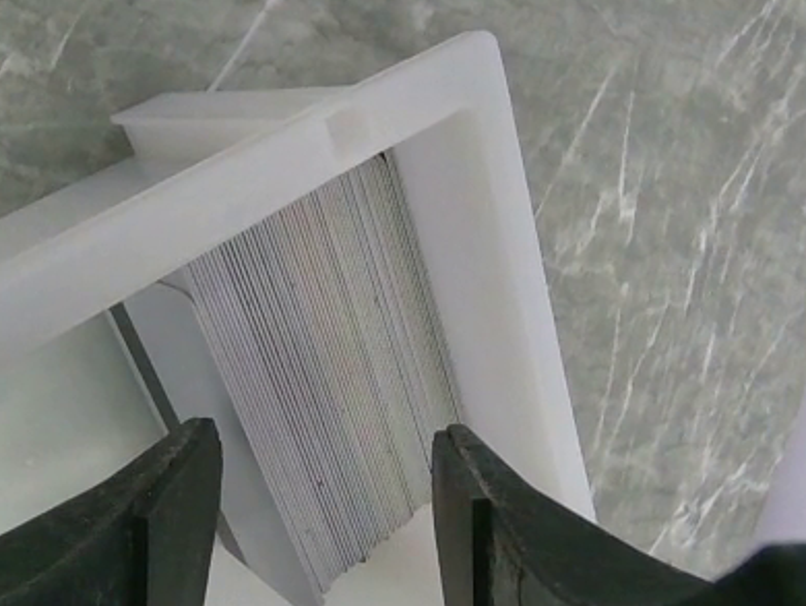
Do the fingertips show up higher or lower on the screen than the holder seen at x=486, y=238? lower
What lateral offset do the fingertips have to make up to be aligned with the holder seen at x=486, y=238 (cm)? right: 2.7
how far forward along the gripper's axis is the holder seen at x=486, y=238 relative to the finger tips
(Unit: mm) 29
